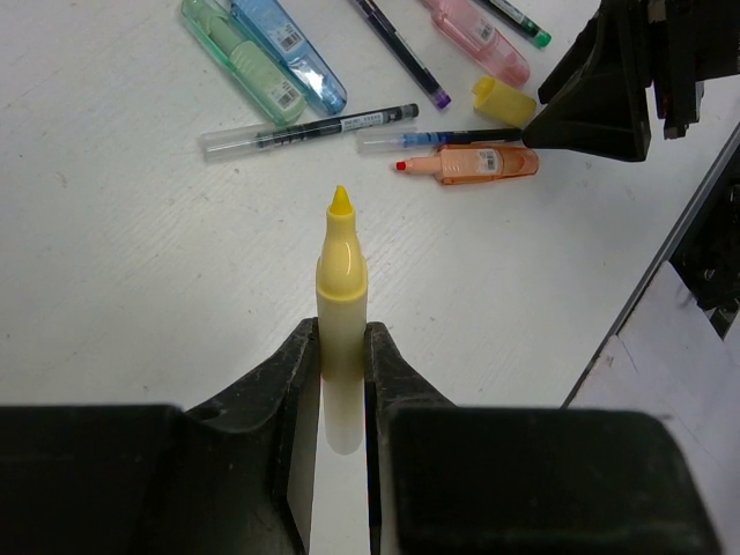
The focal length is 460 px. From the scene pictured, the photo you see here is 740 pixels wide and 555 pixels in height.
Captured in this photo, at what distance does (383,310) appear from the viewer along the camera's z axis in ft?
0.98

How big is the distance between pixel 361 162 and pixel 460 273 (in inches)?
4.09

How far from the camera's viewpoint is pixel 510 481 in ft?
0.10

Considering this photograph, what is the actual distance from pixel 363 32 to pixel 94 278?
223 millimetres

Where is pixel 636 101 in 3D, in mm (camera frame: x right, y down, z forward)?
(150, -99, 245)

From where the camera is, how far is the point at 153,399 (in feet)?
0.81

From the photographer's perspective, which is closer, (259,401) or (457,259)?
(259,401)

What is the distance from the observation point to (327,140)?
0.29 metres

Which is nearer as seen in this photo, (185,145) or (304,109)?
(185,145)

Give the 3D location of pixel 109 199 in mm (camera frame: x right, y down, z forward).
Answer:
(-135, -44, 241)

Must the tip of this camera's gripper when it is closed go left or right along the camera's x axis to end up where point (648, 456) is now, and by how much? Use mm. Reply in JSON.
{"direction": "right", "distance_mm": 26}

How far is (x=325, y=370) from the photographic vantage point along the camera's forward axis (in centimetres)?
11.2

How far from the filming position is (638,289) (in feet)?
1.28

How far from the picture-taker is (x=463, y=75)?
325mm

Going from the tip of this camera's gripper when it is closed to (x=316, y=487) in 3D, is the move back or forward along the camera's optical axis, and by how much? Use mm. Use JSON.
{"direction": "back", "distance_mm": 54}

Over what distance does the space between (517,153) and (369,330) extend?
249mm

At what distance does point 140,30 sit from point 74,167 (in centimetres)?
8.4

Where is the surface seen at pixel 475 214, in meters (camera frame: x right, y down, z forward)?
(0.082, -0.049, 0.327)

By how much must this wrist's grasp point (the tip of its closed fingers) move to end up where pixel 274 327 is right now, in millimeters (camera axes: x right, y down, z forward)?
(-47, 11, 123)

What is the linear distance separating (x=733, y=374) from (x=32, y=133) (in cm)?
59.6

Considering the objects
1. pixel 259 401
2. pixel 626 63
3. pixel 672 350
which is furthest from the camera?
pixel 672 350

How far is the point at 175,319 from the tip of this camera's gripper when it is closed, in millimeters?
143

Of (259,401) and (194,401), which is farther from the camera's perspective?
(194,401)

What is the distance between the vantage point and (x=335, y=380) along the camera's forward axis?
0.454 feet

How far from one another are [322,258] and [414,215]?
19.7cm

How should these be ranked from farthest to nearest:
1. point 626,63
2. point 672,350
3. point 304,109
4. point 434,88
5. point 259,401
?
point 672,350 → point 434,88 → point 304,109 → point 626,63 → point 259,401

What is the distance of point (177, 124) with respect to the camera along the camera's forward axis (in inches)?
9.99
